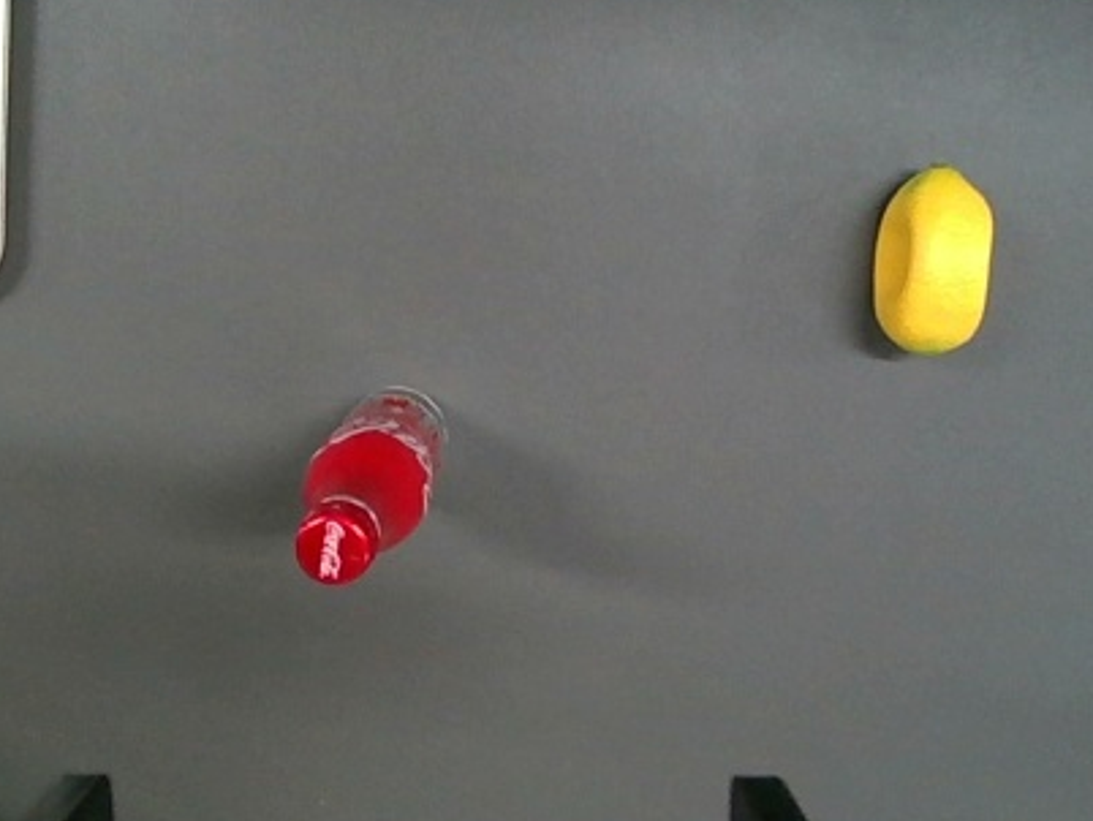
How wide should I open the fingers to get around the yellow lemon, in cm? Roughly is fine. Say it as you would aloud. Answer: six centimetres
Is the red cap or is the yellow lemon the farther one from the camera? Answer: the yellow lemon
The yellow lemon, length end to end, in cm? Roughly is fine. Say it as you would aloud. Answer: nine centimetres
